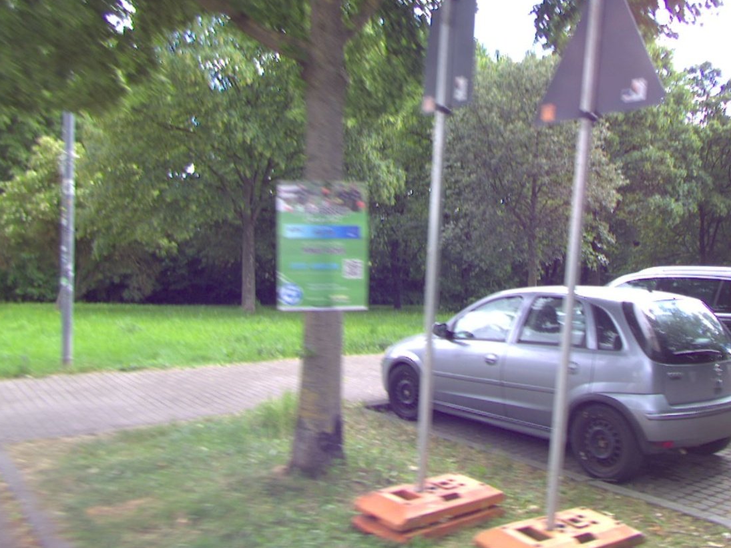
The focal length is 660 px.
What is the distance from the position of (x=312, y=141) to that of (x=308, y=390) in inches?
153

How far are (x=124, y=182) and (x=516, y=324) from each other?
20.6 m

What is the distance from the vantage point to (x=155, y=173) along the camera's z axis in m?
22.8

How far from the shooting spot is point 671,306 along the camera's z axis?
498cm

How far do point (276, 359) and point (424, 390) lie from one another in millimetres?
3900

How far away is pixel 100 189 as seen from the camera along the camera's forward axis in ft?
76.7

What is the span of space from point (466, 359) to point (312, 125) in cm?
272

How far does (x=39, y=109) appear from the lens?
6599 mm

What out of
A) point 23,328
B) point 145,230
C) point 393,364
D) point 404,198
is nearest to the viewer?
point 393,364

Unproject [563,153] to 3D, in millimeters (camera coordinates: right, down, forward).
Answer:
(5980, -3472, 19615)

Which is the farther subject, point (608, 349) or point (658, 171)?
point (658, 171)

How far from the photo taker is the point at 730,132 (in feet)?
101

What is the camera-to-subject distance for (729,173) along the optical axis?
3264 centimetres

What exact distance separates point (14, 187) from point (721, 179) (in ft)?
104

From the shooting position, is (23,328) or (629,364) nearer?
(629,364)

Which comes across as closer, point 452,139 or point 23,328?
point 452,139

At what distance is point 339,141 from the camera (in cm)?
454

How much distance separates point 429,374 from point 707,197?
29.0 meters

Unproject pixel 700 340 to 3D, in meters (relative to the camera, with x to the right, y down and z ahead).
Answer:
(2.78, 0.53, 5.29)

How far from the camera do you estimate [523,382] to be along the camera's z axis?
5.59 meters

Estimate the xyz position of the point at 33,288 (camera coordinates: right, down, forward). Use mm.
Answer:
(-19067, 797, 39730)

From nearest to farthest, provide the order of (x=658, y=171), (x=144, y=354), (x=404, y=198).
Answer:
(x=144, y=354) → (x=658, y=171) → (x=404, y=198)

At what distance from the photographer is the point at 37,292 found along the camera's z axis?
1611 inches
